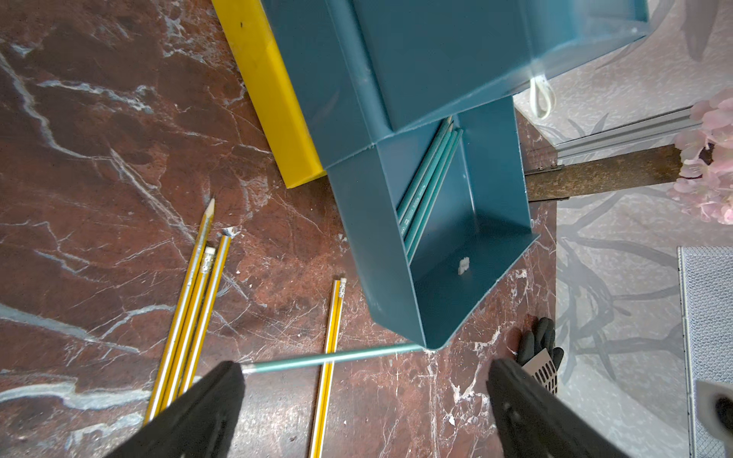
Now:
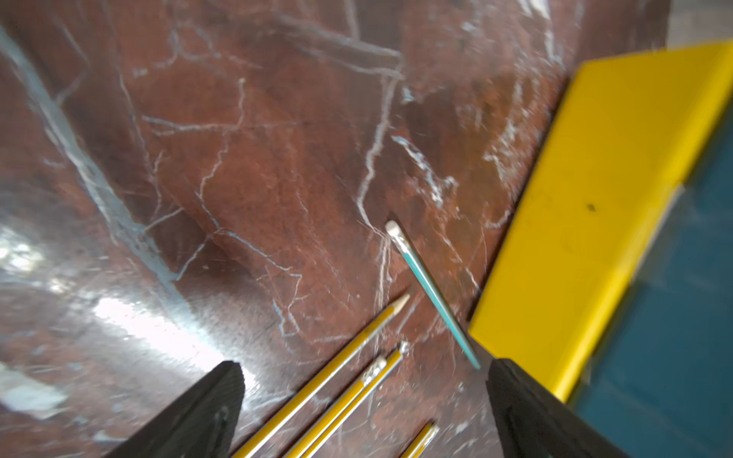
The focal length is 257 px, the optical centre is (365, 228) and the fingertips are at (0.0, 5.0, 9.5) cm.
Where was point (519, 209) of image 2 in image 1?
[241, 74]
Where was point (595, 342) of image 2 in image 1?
[299, 105]
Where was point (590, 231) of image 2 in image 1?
[250, 39]
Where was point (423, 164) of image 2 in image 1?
[97, 89]
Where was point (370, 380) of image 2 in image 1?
[208, 269]
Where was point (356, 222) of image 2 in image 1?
[65, 160]
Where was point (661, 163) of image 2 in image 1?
out of view
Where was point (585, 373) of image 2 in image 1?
[310, 132]
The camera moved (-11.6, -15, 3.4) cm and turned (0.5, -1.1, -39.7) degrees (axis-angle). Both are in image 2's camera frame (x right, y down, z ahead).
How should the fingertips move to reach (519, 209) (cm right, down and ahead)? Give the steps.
Match in image 1: (241, 74)
Lens distortion: small
With the camera's turn undone = (241, 74) rotated by (-0.5, 1.1, 39.7) degrees = (372, 36)
Disparity in y = 36 - 209 = -173 px
Pixels from centre = 36 - 228 = -192 px
Depth = (focal length * move down - pixels from centre * move ahead) / disparity = (257 * (-15) - (-192) * 3.4) / (-173) = (-3855 - (-652.8)) / (-173) = -3202.2 / (-173) = 18.5 cm
Right of the camera = (x - centre x) * depth / focal length = (519 - 365) * 18.5 / 257 = 11.1 cm
Down from the camera = (y - centre y) * depth / focal length = (209 - 228) * 18.5 / 257 = -1.4 cm
Offset = (right, down, depth) - fingertips = (11.1, -1.4, 18.5) - (0.0, 5.0, 9.5) = (11.1, -6.4, 9.0) cm
Would the fingertips close on that exact spot? no
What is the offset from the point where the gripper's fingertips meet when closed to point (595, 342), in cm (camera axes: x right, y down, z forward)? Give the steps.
Match in image 1: (299, 105)
Lens distortion: small
With the camera's turn undone = (299, 105) rotated by (-0.5, 1.1, 39.7) degrees = (396, 96)
Disparity in y = 96 - 342 = -246 px
Pixels from centre = 96 - 228 = -132 px
Depth = (focal length * move down - pixels from centre * move ahead) / disparity = (257 * (-15) - (-132) * 3.4) / (-246) = (-3855 - (-448.8)) / (-246) = -3406.2 / (-246) = 13.8 cm
Right of the camera ≈ 12.4 cm
Down from the camera ≈ 5.8 cm
Offset = (right, down, depth) - fingertips = (12.4, 5.8, 13.8) - (0.0, 5.0, 9.5) = (12.4, 0.8, 4.3) cm
Would the fingertips close on that exact spot? no
